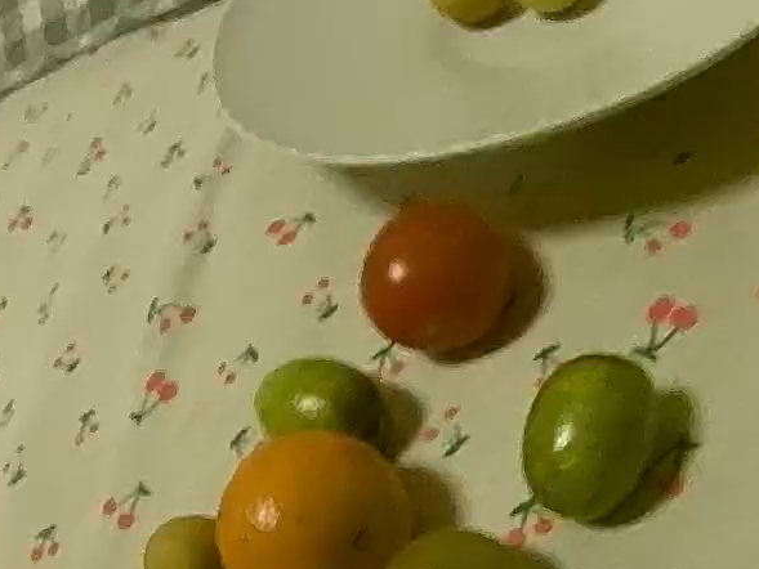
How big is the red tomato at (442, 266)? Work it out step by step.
Physical size ~ 3.7 cm
Edges: (403, 345), (471, 209)
Apparent size = sqrt((471 - 403)**2 + (345 - 209)**2) = 152 px
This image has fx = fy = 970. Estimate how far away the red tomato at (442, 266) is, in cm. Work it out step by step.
Distance from the camera = focal length * physical size / apparent size = 970 * 3.7 / 152 = 23.6 cm
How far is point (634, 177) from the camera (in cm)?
24.7
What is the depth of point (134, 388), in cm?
28.5
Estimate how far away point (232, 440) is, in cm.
25.9
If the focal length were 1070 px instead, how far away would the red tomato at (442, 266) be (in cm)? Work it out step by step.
Distance from the camera = focal length * physical size / apparent size = 1070 * 3.7 / 152 = 26.0 cm
